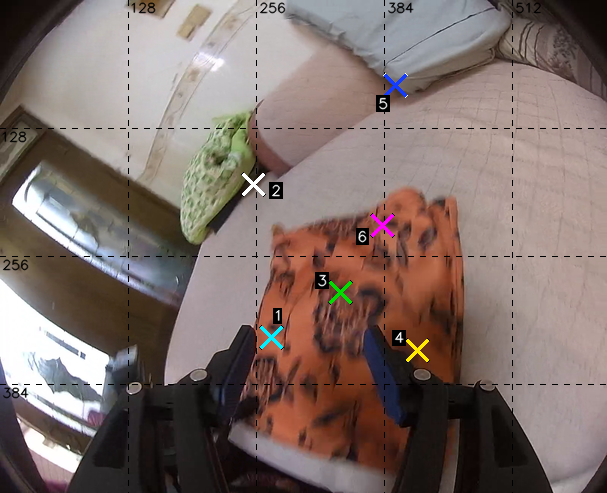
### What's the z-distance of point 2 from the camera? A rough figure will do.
82 centimeters

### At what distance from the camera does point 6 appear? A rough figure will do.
20 centimeters

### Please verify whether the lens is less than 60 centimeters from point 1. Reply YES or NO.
YES

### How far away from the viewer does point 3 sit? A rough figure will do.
21 centimeters

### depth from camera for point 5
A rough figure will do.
34 centimeters

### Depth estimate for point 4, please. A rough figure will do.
13 centimeters

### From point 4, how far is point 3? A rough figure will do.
9 centimeters

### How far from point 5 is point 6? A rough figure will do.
38 centimeters

